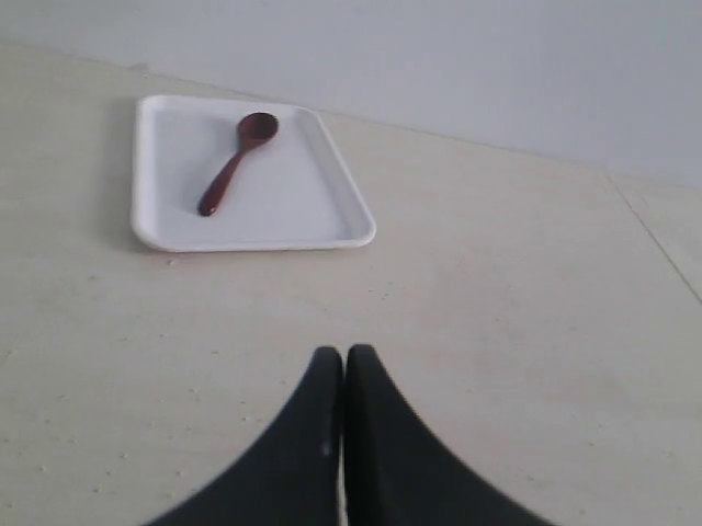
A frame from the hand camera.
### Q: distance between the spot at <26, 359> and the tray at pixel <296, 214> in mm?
~234 millimetres

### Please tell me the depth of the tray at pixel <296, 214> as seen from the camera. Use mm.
~474 millimetres

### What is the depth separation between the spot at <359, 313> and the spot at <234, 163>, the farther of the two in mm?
~112 millimetres

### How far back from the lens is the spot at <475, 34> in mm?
~600 millimetres

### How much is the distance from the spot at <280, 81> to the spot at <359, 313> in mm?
~363 millimetres

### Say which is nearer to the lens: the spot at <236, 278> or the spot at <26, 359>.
The spot at <26, 359>

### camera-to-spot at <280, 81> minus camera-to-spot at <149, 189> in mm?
~191 millimetres

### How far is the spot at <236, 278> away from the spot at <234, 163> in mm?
~150 millimetres

